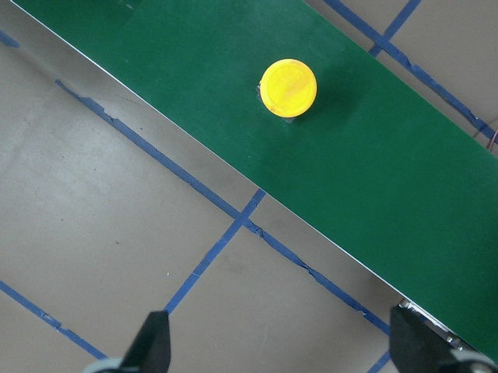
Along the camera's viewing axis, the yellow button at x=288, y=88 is 28 cm out.
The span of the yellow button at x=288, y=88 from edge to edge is 4 cm.
